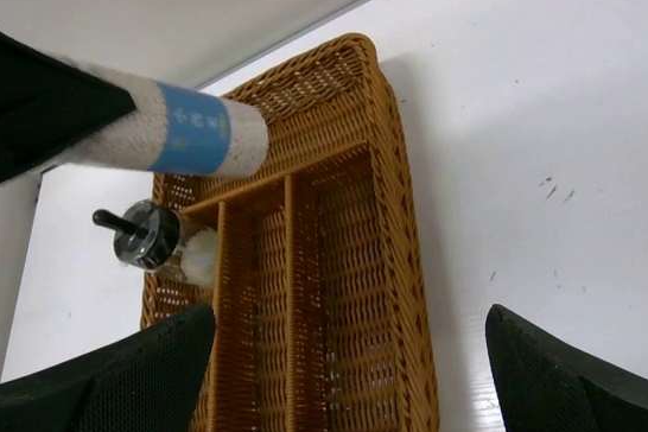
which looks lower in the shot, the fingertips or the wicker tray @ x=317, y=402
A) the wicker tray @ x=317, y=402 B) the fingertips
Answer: A)
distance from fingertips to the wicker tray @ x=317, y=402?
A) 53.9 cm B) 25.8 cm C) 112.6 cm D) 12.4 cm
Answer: B)
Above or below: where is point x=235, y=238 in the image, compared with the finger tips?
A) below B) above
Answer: B)
